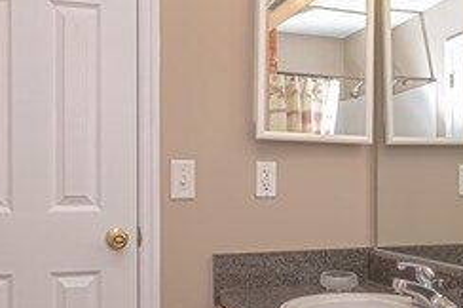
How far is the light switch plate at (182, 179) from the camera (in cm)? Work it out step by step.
Edge pixels: (182, 159), (182, 200)
Physical size: about 13.6 cm
Size in pixels = 200 - 159 = 41 px
Focal length: about 520 px
Distance from the camera = focal length * physical size / size in pixels = 520 * 13.6 / 41 = 172.5 cm
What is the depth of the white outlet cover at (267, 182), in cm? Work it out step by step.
Edge pixels: (266, 160), (266, 198)
Physical size: about 13.0 cm
Size in pixels = 198 - 160 = 38 px
Distance from the camera = focal length * physical size / size in pixels = 520 * 13.0 / 38 = 177.9 cm
